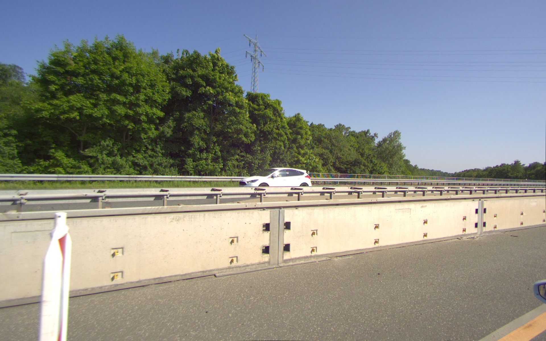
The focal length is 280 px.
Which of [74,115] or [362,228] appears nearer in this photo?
[362,228]

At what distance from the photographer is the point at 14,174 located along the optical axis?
1471cm

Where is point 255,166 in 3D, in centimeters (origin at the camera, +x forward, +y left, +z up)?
(2660, 187, 51)

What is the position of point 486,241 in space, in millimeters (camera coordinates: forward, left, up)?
(6283, -4752, -1485)

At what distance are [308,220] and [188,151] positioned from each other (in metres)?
19.6

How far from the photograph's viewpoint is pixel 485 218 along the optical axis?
7409 mm

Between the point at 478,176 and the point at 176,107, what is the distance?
45352mm

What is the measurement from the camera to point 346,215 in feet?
16.8

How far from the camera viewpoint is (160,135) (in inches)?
832

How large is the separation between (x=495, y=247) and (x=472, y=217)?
135cm

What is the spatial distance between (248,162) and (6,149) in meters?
16.7

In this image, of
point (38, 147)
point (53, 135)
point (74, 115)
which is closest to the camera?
point (74, 115)

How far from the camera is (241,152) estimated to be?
26.6m

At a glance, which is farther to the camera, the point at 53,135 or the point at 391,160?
the point at 391,160

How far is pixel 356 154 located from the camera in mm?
50488

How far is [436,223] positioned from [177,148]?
20479 mm

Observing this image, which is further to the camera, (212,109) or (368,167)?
(368,167)

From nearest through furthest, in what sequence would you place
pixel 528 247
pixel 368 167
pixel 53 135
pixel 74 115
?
pixel 528 247
pixel 74 115
pixel 53 135
pixel 368 167

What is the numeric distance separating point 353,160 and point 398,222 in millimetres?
44907

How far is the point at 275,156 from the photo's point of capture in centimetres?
2826

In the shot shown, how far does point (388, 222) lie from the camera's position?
5669 mm

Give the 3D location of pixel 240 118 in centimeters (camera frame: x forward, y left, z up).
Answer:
(2461, 305, 456)

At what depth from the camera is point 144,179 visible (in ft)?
67.1
